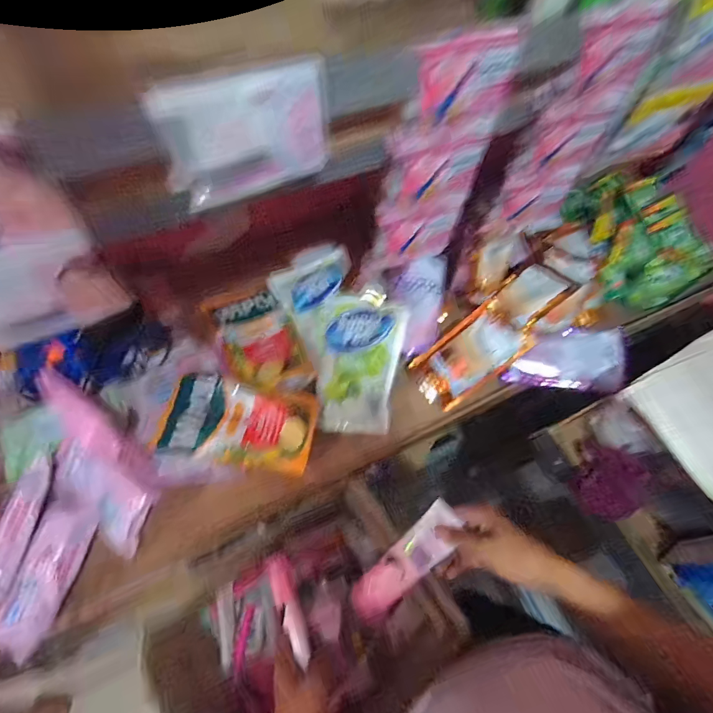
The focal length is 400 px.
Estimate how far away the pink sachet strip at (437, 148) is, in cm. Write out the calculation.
Endpoints: (478, 28), (395, 267)
Actual size ≈ 25.9 cm
Apparent size = √((478 − 395)² + (267 − 28)²) = 253 px
Depth = focal length × actual size ÷ apparent size = 400 × 25.9 ÷ 253 = 40.9 cm
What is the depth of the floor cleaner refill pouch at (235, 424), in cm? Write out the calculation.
Endpoints: (163, 413), (315, 432)
Actual size ≈ 23.2 cm
Apparent size = √((315 − 163)² + (432 − 413)²) = 153 px
Depth = focal length × actual size ÷ apparent size = 400 × 23.2 ÷ 153 = 60.7 cm
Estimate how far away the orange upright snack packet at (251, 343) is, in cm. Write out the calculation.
Endpoints: (242, 288), (290, 392)
Actual size ≈ 20.3 cm
Apparent size = √((290 − 242)² + (392 − 288)²) = 115 px
Depth = focal length × actual size ÷ apparent size = 400 × 20.3 ÷ 115 = 70.6 cm
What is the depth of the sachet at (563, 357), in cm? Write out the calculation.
Endpoints: (501, 376), (626, 376)
Actual size ≈ 21.4 cm
Apparent size = 626 − 501 = 125 px
Depth = focal length × actual size ÷ apparent size = 400 × 21.4 ÷ 125 = 68.5 cm
